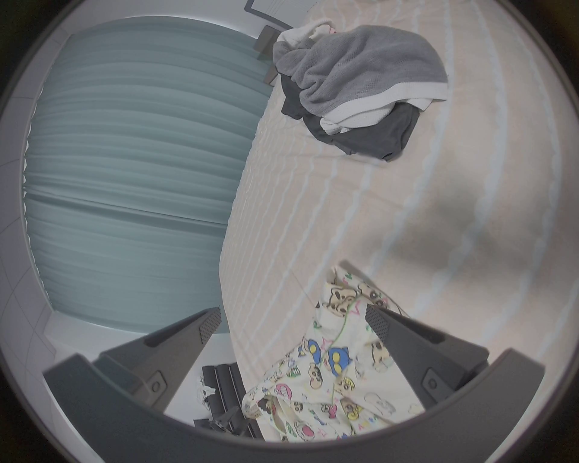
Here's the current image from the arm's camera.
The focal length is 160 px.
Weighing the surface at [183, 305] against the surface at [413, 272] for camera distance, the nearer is the surface at [413, 272].
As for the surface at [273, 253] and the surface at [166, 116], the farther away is the surface at [166, 116].
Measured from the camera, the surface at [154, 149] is 846 mm away.
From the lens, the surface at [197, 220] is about 1220 mm away.
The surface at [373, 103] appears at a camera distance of 161 mm.
